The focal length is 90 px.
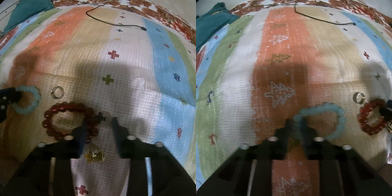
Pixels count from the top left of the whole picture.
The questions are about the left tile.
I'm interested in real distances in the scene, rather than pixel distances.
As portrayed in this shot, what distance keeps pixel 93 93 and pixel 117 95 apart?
32 millimetres

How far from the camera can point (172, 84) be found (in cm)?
13.3

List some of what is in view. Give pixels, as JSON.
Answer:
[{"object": "small silver ring", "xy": [57, 93]}, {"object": "thin black cable", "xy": [114, 24]}, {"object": "dark red bead bracelet", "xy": [66, 120]}]

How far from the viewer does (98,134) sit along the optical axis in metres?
0.110

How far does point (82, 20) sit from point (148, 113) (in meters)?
0.297

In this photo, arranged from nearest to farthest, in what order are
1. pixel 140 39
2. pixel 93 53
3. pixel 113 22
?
1. pixel 93 53
2. pixel 140 39
3. pixel 113 22

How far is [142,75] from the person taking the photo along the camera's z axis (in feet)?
0.434

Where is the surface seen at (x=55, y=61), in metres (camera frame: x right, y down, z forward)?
(-0.078, -0.067, 0.148)

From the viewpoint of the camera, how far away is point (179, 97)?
0.121m

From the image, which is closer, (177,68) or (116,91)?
(116,91)

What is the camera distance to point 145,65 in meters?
0.148

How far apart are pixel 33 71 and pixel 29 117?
0.088 metres

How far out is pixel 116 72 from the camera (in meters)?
0.136

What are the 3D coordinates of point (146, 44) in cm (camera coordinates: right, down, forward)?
(11.3, -12.7, 17.2)

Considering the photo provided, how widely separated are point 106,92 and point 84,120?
1.87 inches

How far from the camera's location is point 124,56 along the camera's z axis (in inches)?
5.95

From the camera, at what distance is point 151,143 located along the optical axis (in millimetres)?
101

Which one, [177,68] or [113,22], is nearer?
[177,68]
